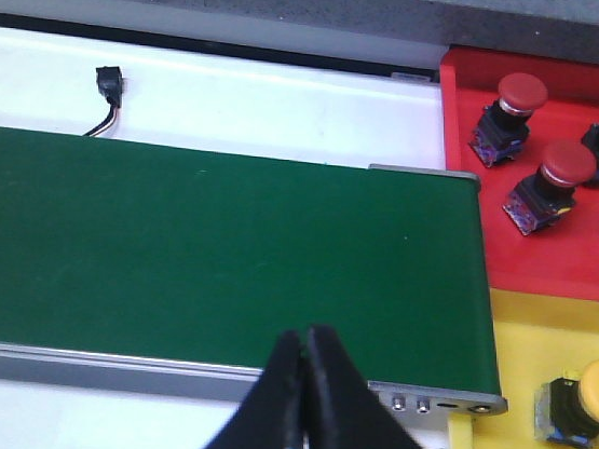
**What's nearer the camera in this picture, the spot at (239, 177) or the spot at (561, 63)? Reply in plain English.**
The spot at (239, 177) is nearer.

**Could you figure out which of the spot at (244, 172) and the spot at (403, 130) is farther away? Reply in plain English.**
The spot at (403, 130) is further.

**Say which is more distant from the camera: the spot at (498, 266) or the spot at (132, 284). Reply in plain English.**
It would be the spot at (498, 266).

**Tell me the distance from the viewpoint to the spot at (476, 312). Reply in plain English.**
31.7 cm from the camera.

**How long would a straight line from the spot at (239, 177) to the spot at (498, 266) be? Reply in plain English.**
Somewhere around 21.0 cm.

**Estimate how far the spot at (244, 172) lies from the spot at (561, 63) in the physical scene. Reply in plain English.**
Around 31.2 cm, point to point.

